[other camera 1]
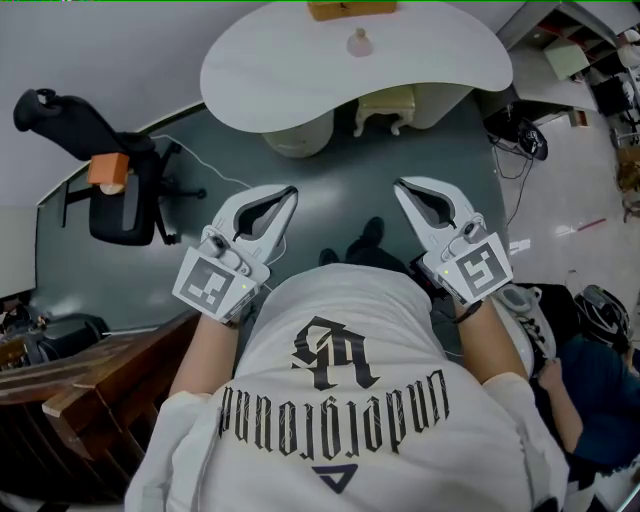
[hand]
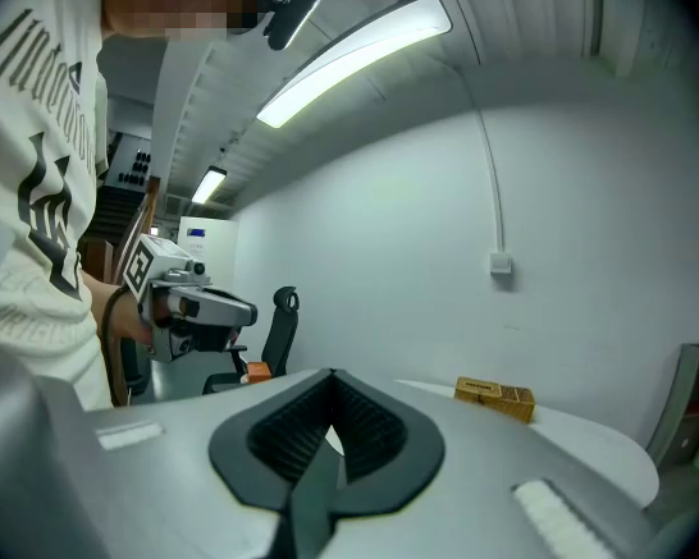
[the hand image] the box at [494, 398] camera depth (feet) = 1.8
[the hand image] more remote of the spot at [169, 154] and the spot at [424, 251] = spot at [169, 154]
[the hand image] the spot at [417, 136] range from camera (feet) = 3.2
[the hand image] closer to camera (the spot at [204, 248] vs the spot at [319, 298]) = spot at [319, 298]
